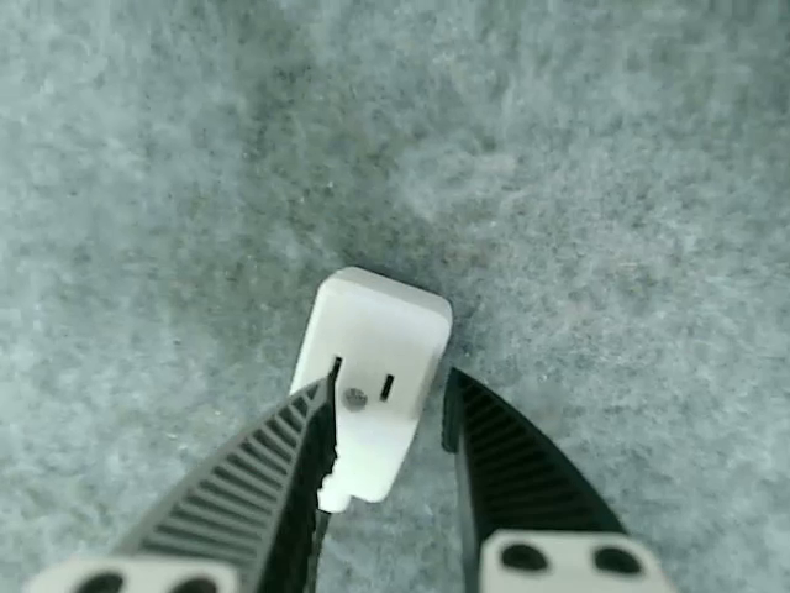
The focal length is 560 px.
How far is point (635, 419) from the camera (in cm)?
13.4
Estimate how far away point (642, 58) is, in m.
0.112
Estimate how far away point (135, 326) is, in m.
0.149
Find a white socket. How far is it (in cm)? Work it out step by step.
Pixel: (377, 326)
Edge pixels: (294, 372), (419, 415)
Size in pixels = sqrt((419 - 294)^2 + (415 - 372)^2) = 132 px
Real size ≈ 2.9 cm
Depth = focal length * real size / size in pixels = 560 * 2.9 / 132 = 12.3 cm
